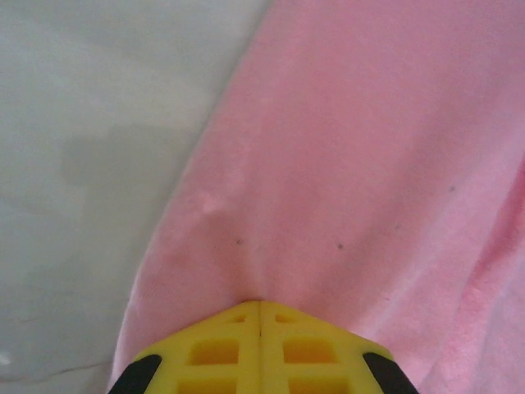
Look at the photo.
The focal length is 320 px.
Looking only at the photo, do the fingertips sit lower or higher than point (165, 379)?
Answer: In the photo, the fingertips appear higher than point (165, 379).
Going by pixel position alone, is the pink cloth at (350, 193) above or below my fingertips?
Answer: In the photo, the pink cloth at (350, 193) is above the fingertips.
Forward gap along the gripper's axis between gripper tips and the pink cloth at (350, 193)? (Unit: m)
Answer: 0.022 m more.
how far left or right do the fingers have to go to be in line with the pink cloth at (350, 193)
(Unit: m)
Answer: It comes to 0.028 m to the right.
